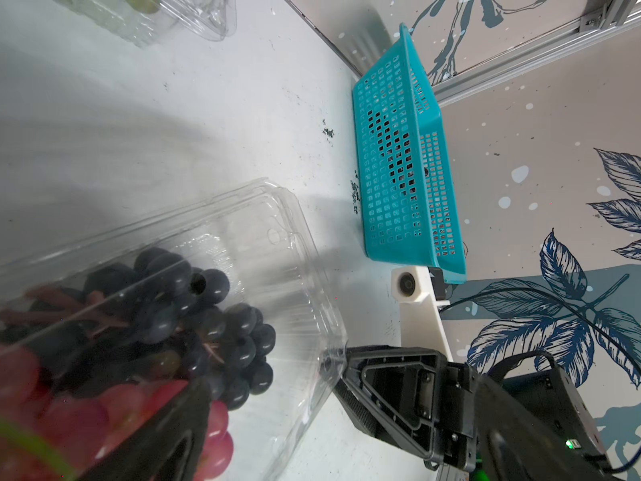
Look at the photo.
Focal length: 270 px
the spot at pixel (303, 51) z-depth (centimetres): 34.6
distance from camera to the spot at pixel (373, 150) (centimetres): 39.8
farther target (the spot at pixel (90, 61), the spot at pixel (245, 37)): spot at pixel (245, 37)
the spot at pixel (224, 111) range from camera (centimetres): 22.6
